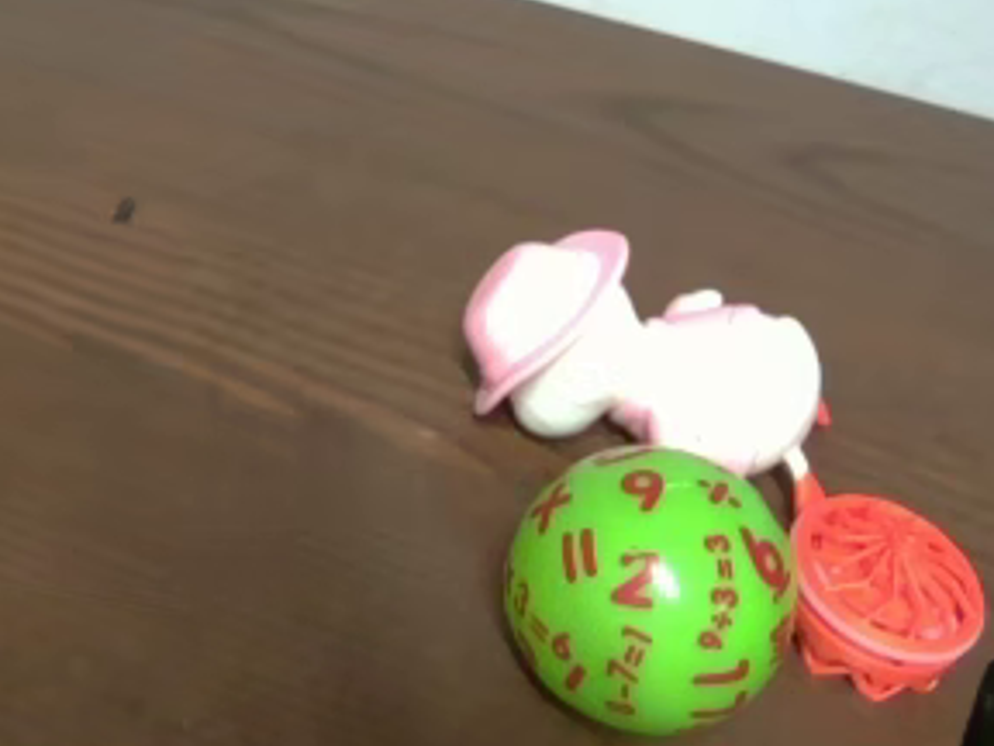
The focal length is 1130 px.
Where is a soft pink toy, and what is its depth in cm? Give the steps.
Pixel: (698, 378)
Endpoints: (466, 313), (819, 380)
Apparent size = sqrt((819 - 466)**2 + (380 - 313)**2) = 359 px
True size ~ 10.4 cm
Depth = focal length * true size / apparent size = 1130 * 10.4 / 359 = 32.7 cm
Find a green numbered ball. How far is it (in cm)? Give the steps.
Pixel: (654, 557)
Endpoints: (511, 549), (783, 629)
Apparent size = sqrt((783 - 511)**2 + (629 - 549)**2) = 284 px
True size ~ 6.1 cm
Depth = focal length * true size / apparent size = 1130 * 6.1 / 284 = 24.3 cm
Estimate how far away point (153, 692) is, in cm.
26.1
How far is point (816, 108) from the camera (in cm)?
55.3
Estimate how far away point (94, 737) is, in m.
0.25
